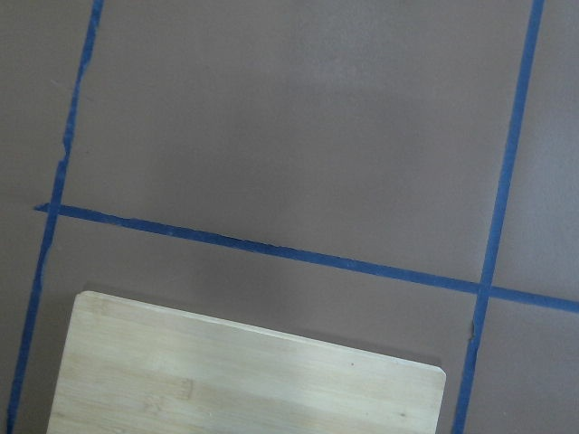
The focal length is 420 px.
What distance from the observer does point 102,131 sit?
395 mm

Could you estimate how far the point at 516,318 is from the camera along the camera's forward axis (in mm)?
375

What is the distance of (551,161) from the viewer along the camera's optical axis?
378 mm

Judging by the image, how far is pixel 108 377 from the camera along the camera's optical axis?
1.218 ft

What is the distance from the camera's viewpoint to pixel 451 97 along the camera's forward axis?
1.257ft

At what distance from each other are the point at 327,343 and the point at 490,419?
0.161m

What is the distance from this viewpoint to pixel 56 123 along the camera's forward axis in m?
0.397

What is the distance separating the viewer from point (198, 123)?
392 millimetres

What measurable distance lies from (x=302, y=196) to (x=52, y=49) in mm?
278

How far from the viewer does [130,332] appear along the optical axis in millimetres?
373

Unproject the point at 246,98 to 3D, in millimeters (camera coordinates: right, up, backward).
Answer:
(-41, 110, -391)

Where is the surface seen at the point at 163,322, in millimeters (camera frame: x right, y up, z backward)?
(-114, -95, -373)

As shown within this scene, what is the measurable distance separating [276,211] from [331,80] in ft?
0.433

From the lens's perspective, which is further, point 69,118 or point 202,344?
point 69,118

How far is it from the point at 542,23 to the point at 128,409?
0.512 metres

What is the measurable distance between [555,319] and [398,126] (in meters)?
0.224

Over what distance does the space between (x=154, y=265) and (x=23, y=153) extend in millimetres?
166

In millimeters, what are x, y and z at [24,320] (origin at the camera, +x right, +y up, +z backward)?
(-250, -99, -392)

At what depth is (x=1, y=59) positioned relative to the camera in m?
0.401

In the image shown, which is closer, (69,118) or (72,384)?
(72,384)
